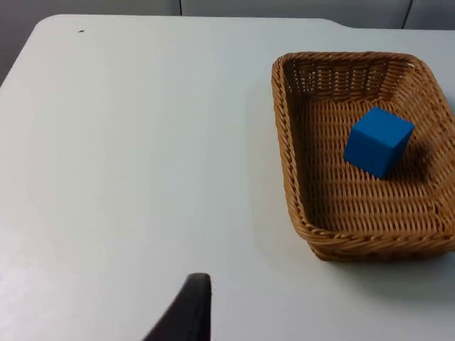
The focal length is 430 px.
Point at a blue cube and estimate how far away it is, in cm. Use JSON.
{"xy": [378, 141], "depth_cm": 47.6}
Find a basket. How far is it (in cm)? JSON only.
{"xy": [284, 142], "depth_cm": 47.2}
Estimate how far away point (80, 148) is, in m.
0.56
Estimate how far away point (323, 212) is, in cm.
48.0
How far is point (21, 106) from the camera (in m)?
0.61
